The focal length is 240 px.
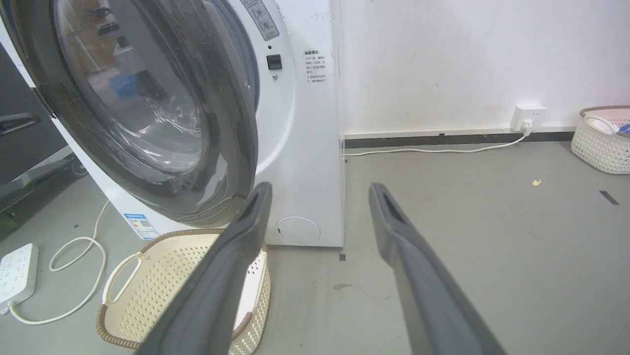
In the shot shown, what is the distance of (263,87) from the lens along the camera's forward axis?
0.412 metres

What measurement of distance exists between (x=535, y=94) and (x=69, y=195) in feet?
6.459

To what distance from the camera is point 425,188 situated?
0.814 meters

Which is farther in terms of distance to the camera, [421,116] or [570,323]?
[421,116]

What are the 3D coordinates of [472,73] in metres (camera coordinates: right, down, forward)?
(0.563, -0.360, 0.828)

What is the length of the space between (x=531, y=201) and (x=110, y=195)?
119.8cm

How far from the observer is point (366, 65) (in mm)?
857

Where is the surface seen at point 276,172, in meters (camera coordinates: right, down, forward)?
(-0.077, -0.007, 0.499)

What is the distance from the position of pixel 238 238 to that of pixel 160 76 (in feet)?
1.602

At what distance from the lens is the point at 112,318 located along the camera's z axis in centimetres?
43.1

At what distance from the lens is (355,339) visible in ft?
1.597

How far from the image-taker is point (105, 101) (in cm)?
45.7

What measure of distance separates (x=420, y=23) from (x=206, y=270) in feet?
3.094

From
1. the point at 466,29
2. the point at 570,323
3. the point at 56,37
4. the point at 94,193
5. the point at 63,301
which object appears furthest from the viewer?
the point at 94,193

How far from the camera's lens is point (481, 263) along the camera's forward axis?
0.580m

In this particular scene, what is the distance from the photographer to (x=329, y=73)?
0.368m
